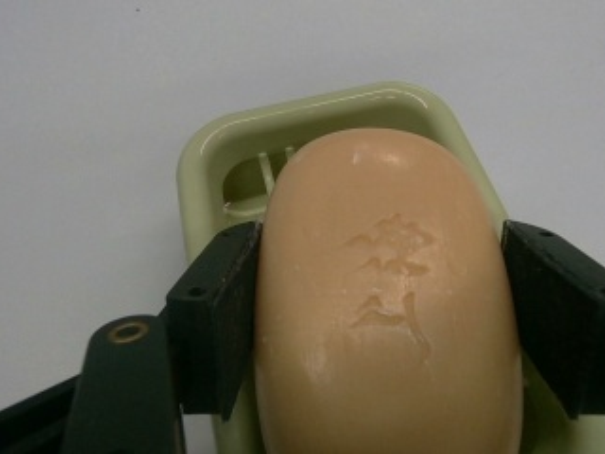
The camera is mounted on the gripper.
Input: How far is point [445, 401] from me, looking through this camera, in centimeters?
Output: Somewhere near 6.8 cm.
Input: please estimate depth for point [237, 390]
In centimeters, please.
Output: About 7.9 cm.
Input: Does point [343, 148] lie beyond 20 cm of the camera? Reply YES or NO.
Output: NO
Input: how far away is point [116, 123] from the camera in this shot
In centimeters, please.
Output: 16.7 cm.
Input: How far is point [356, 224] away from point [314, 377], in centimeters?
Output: About 3.0 cm.
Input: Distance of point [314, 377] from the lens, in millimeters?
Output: Point [314, 377] sits about 72 mm away.
